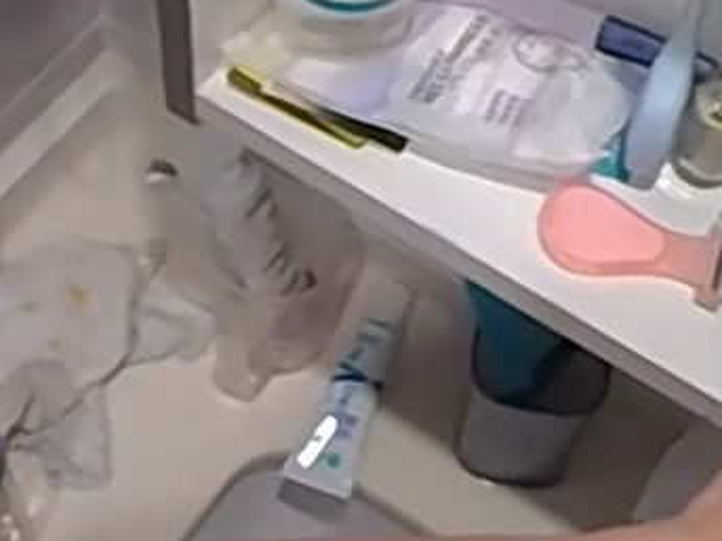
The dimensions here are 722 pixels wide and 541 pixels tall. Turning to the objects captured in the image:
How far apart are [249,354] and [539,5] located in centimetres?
29.6

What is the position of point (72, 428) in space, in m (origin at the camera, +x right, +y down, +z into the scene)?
(-0.169, 0.093, 0.811)

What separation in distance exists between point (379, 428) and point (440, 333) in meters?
0.08

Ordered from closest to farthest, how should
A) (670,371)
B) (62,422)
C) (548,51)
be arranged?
(670,371) → (548,51) → (62,422)

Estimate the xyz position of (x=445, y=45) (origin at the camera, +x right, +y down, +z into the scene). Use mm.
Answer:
(36, -96, 593)

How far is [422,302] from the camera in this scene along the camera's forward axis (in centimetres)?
88.0

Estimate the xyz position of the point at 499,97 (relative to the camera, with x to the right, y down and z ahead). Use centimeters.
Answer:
(5.7, -7.1, 57.4)

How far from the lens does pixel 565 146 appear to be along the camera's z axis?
1.795 ft

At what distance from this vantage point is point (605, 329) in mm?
541

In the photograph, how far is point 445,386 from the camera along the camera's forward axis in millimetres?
857

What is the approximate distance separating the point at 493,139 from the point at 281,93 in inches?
3.58

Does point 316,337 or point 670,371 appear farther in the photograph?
point 316,337

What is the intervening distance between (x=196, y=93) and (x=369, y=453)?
12.23 inches

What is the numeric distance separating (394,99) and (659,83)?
10.8 cm

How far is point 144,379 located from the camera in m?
0.84

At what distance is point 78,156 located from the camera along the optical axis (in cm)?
89.9

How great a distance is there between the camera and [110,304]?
2.719 ft

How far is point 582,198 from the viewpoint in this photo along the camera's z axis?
22.12 inches

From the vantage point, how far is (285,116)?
1.927 ft

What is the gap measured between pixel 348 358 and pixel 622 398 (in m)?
0.16

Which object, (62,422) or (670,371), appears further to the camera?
(62,422)

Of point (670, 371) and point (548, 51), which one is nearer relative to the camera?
point (670, 371)

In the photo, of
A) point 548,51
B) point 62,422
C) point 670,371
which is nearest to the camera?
point 670,371
